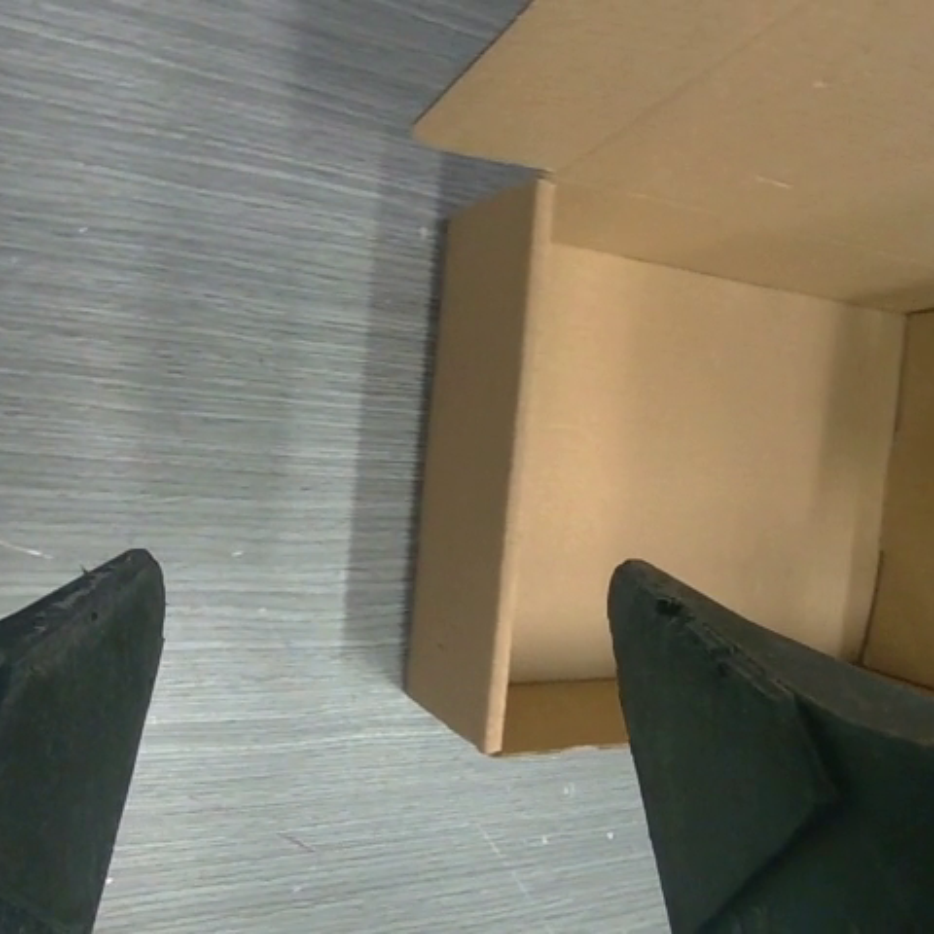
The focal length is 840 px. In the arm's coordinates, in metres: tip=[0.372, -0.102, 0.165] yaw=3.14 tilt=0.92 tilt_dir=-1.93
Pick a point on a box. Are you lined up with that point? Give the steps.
Box: pixel (738, 331)
Spot straight below the gripper: (207, 513)
Error right in the picture ≈ 0.234 m
Error up in the picture ≈ 0.072 m
Picture right, in the arm's axes = (cos(yaw), sin(yaw)) = (cos(3.14), sin(3.14)) = (-1.000, 0.002)
Picture up, in the arm's axes = (-sin(yaw), cos(yaw)) = (-0.002, -1.000)
Move = error right × picture right + error up × picture up = 0.234 × (-1.000, 0.002) + 0.072 × (-0.002, -1.000) = (-0.234, -0.072) m
Goal = tip + move = (0.372, -0.102) + (-0.234, -0.072) = (0.138, -0.174) m
Distance to move = √((-0.234)² + (-0.072)²) = 0.245 m
Lined up (within 0.02 m)? 0.245 ≥ 0.02, so no
